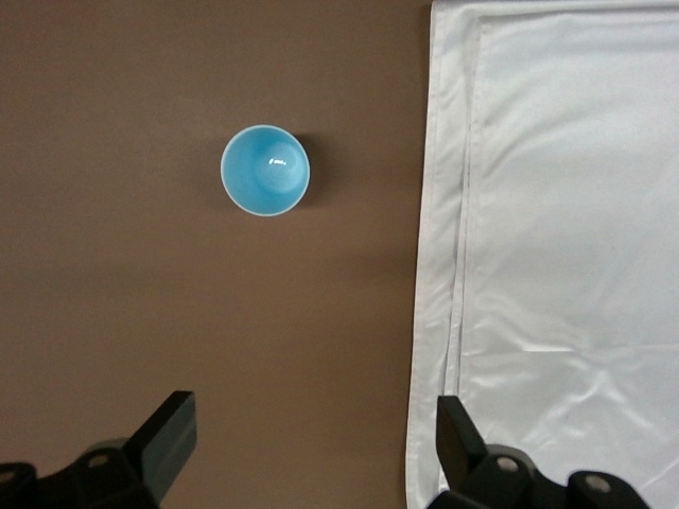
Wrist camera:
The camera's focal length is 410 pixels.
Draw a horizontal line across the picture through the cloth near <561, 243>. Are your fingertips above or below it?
below
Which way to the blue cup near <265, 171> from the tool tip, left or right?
left
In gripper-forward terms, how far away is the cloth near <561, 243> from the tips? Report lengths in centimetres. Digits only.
28.8
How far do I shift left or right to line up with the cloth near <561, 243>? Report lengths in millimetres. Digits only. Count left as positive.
-248
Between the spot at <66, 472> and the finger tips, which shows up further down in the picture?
the spot at <66, 472>
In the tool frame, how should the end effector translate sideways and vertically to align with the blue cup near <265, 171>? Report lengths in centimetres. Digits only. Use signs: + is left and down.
7.1, -13.0
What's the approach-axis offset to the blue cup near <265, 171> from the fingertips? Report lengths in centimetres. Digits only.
27.8
